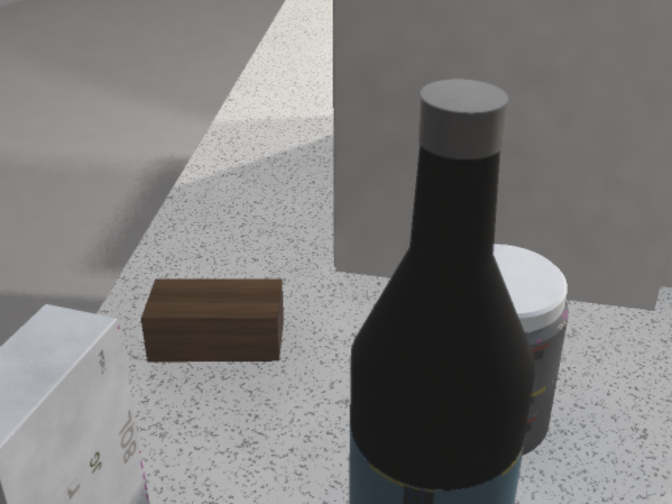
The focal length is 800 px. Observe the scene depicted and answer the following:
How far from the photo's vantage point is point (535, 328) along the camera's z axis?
1.537 feet

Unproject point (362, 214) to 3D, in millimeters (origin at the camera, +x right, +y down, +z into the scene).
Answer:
(22, -31, 673)

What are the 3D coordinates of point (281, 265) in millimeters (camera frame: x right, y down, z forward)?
(-48, 12, 719)

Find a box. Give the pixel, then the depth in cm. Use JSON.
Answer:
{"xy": [42, 465], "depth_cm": 35.1}

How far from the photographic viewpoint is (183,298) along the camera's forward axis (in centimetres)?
61.1

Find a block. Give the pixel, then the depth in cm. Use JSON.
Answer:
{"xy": [214, 320], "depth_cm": 59.2}

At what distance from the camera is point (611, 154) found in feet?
1.948

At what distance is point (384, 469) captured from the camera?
0.326m

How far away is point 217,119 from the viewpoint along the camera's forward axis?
98.3 cm

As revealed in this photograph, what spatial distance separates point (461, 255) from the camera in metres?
0.286

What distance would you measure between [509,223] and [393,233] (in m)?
0.098

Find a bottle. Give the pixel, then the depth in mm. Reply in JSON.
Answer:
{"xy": [441, 375], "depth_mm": 297}

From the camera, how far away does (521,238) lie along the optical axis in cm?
65.1

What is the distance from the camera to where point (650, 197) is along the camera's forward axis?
0.605m
